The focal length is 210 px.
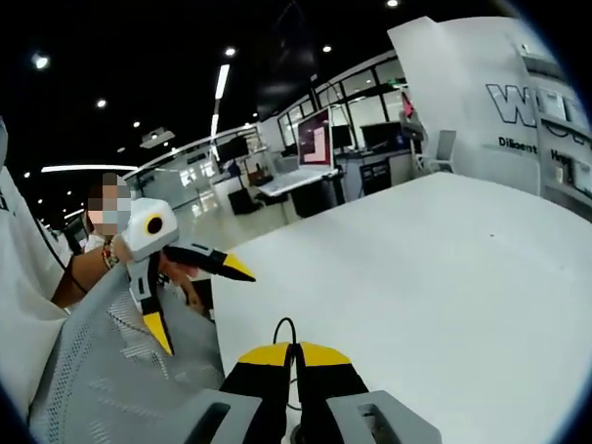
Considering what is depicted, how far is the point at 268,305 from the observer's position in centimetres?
32.2

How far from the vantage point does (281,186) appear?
0.71 meters

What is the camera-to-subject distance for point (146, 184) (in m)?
4.37

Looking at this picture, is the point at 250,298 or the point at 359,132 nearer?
the point at 250,298

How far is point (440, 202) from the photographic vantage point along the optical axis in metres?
0.55

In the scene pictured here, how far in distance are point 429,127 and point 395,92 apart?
1.36m

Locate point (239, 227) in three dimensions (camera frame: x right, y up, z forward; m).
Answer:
(-0.866, -0.084, 3.103)

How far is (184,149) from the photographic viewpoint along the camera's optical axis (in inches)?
179.01

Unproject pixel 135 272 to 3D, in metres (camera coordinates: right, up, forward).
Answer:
(-0.190, -0.055, 0.184)

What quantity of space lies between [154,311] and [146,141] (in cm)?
471.7

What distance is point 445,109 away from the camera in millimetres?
1477

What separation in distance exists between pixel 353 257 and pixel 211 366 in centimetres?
32.5

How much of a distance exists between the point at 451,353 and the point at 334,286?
22.0cm

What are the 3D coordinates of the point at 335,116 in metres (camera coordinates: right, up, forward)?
(0.840, 2.283, 3.971)

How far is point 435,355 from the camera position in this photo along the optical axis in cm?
15.9

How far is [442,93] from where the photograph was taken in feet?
4.66

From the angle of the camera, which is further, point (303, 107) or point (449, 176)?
point (303, 107)

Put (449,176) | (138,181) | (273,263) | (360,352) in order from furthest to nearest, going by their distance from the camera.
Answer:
(138,181), (449,176), (273,263), (360,352)

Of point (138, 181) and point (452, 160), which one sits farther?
point (138, 181)

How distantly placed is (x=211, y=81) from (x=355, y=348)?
3.89m

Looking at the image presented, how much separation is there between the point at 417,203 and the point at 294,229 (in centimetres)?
40.5

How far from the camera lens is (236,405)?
41mm

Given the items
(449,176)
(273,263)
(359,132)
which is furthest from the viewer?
(359,132)
